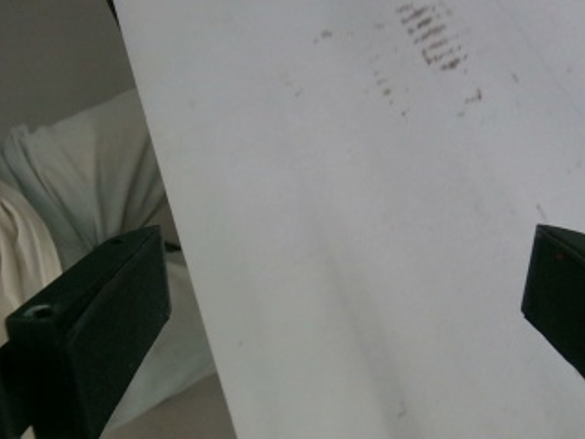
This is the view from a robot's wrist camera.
Of the two, the surface at [138, 63] and the surface at [8, 121], the one nearest the camera is the surface at [138, 63].
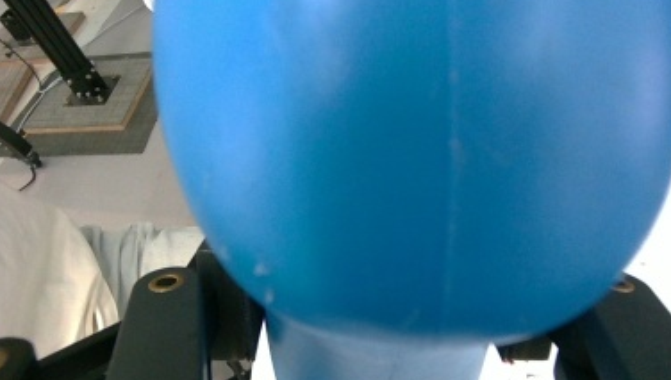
Of the two, the surface at [347, 95] and the surface at [149, 304], the one nearest the camera is the surface at [347, 95].
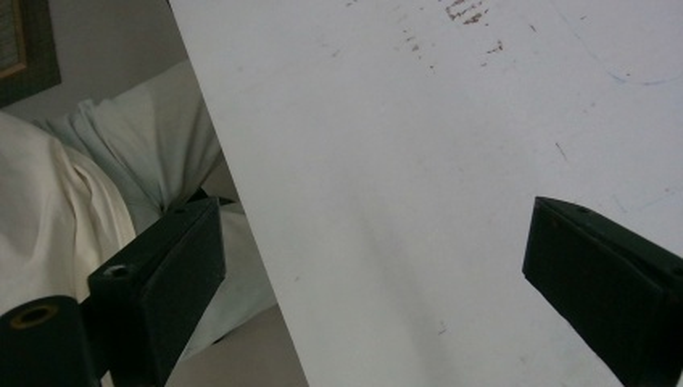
Of the two, the surface at [453, 49] and the surface at [173, 134], the one nearest the camera is the surface at [453, 49].
